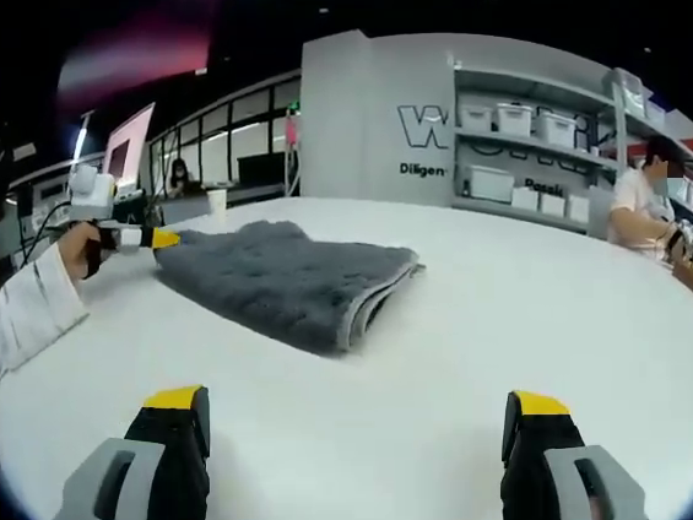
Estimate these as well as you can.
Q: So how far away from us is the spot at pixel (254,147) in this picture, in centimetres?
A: About 377 cm
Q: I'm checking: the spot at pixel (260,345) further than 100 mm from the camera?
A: Yes
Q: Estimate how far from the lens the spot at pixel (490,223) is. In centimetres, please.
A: About 68 cm
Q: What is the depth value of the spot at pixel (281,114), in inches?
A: About 134 in
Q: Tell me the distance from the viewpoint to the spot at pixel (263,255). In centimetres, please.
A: About 29 cm
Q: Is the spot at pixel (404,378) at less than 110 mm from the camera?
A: No
